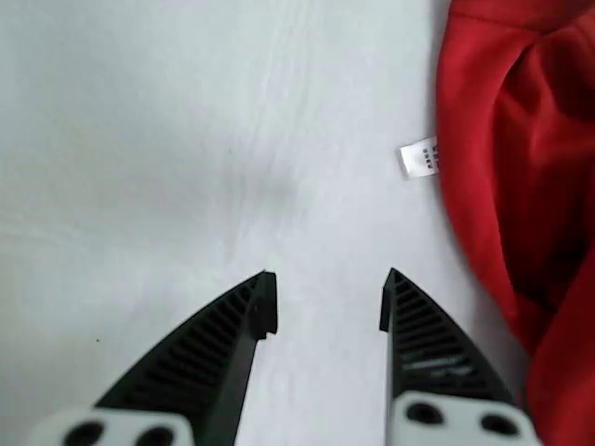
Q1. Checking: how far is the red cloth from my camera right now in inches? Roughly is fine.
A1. 7in

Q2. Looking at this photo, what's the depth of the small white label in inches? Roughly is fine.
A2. 7in

